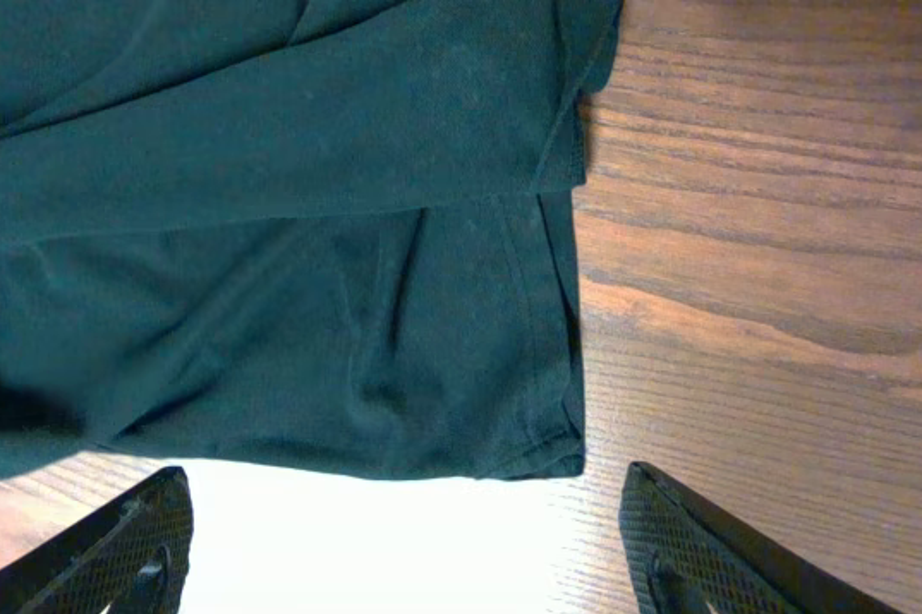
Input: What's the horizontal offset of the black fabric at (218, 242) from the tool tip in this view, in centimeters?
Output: left: 8.9 centimeters
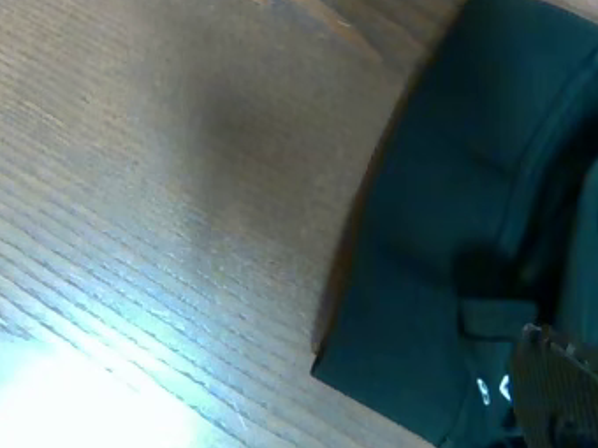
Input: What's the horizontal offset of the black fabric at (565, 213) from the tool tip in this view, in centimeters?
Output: right: 13.7 centimeters
